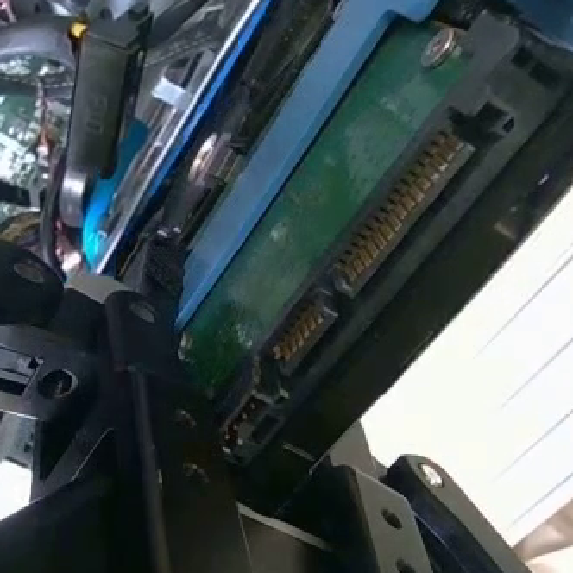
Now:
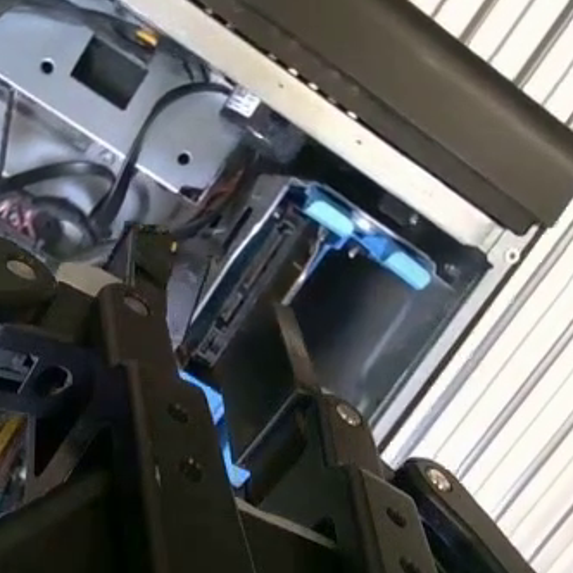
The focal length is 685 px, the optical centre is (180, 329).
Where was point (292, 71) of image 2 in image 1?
out of view
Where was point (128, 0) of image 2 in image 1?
out of view
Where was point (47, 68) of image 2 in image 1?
out of view
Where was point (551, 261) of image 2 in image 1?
out of view
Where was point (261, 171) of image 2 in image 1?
out of view
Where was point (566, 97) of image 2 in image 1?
out of view
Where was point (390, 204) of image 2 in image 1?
out of view
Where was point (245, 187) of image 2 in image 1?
out of view
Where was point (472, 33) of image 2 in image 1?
out of view
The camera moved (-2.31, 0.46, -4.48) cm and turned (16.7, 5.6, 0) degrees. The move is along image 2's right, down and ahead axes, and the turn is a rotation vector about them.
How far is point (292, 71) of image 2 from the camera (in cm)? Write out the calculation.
Match in image 1: out of view, so can't triangulate
Estimated depth ≈ 19.4 cm
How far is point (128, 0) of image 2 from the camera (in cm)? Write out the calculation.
Match in image 1: out of view, so can't triangulate
Estimated depth ≈ 18.4 cm
